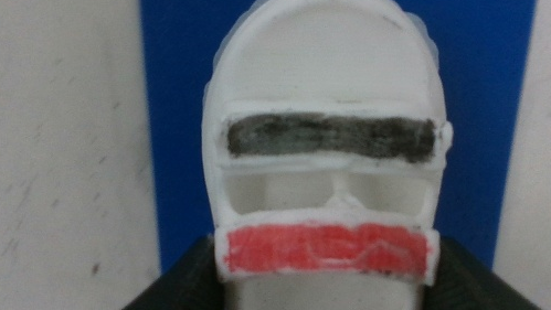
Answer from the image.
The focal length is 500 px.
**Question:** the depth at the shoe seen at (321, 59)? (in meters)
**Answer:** about 0.100 m

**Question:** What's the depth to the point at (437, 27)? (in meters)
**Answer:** about 0.125 m

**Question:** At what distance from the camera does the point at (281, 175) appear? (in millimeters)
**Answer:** about 100 mm

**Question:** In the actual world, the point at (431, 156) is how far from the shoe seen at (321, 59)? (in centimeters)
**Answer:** about 2.9 cm

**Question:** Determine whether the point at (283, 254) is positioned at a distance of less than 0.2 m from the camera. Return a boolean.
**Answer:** true

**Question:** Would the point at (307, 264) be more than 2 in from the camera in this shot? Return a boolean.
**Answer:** true

